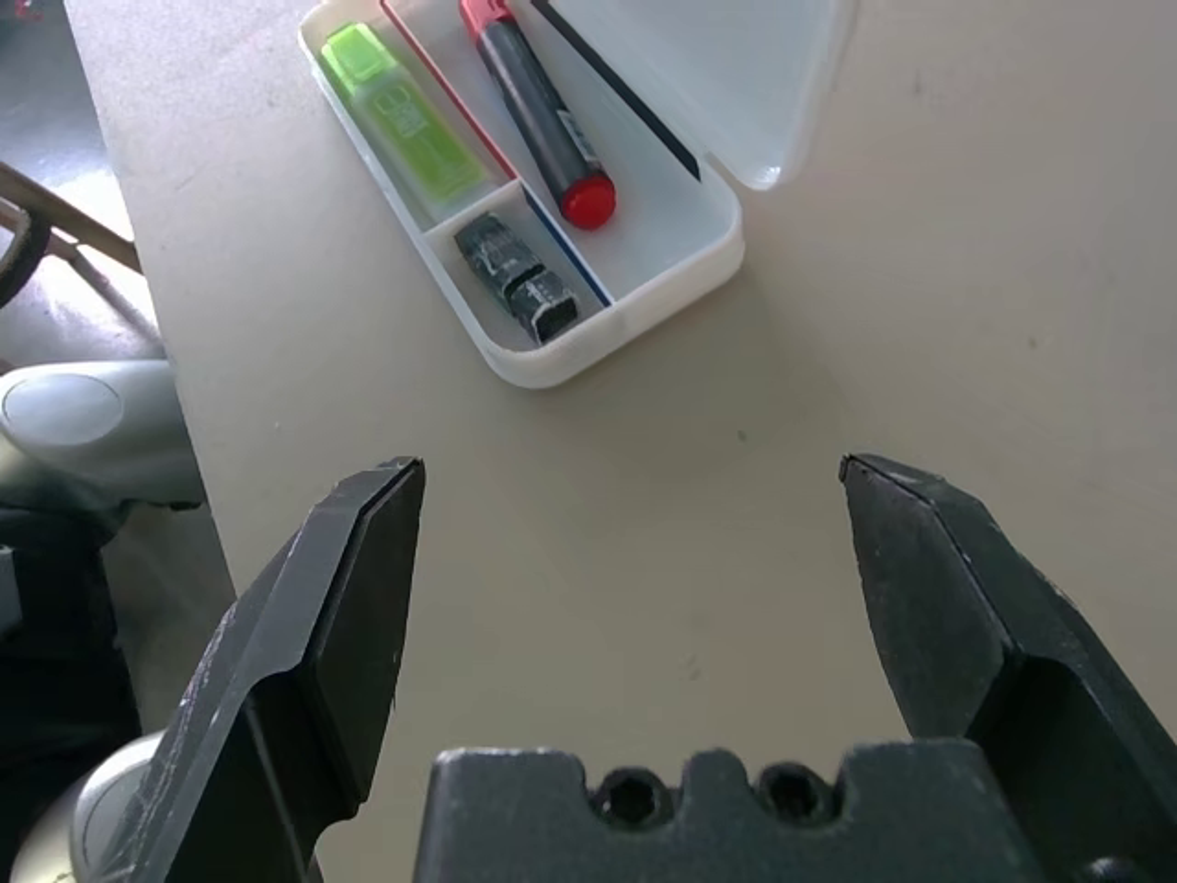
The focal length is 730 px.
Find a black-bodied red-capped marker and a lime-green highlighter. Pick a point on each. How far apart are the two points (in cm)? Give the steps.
Black-bodied red-capped marker: pixel (578, 183), depth ≈ 22.7 cm
Lime-green highlighter: pixel (407, 129), depth ≈ 25.5 cm
Gap in the image plane ≈ 6.7 cm
Depth gap = 25.5 − 22.7 = 2.8 cm
Straight-line distance = √(gap in the image plane² + depth gap²) = √(6.7² + 2.8²) = 7.3 cm
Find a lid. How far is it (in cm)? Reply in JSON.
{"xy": [732, 72], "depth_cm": 19.5}
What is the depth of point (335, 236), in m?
0.263
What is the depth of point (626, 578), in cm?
18.9
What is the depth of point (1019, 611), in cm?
8.0
